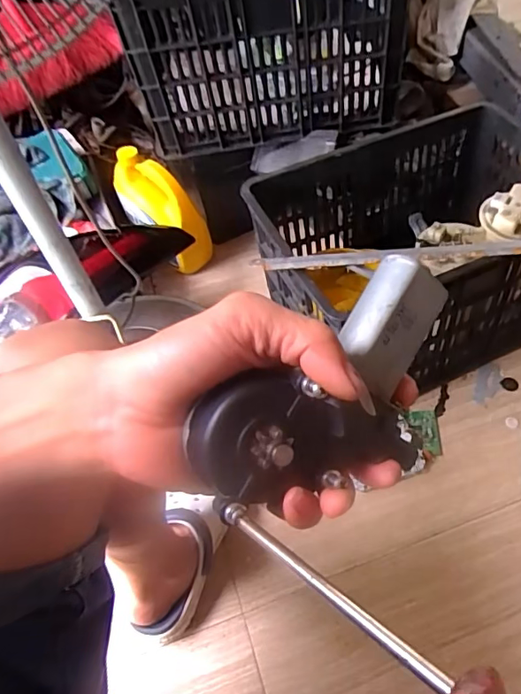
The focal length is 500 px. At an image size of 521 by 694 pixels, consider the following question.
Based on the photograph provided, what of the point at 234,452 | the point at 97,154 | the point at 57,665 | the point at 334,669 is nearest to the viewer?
the point at 234,452

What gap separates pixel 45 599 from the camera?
34.9 centimetres

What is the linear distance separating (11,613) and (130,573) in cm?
25.4

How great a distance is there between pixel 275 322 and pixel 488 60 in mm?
1552

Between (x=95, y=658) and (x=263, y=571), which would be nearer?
(x=95, y=658)

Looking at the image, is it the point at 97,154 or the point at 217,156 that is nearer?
the point at 217,156

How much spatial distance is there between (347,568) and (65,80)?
1.163m

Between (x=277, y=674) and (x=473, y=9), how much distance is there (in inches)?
66.51

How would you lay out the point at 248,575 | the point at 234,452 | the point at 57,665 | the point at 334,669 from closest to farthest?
the point at 234,452
the point at 57,665
the point at 334,669
the point at 248,575

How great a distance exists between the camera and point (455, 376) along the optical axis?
0.866 meters

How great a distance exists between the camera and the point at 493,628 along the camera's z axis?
1.958 feet

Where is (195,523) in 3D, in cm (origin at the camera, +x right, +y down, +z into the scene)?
(-8.8, 25.2, 69.2)

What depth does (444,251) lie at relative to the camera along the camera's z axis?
616 millimetres

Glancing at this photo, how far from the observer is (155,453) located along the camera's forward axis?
22.2 cm

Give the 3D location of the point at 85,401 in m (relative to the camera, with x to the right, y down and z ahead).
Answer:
(-0.075, 0.026, 0.229)

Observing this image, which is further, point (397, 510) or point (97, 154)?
point (97, 154)

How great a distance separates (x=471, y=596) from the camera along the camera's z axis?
24.20 inches

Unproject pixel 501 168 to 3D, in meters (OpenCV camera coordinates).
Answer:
(0.443, -0.317, 0.903)

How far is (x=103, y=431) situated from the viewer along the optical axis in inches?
8.92

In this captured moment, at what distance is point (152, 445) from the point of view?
22.2 centimetres

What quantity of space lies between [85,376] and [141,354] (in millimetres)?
33

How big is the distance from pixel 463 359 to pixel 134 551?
657 millimetres

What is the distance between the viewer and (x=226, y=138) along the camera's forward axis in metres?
1.012
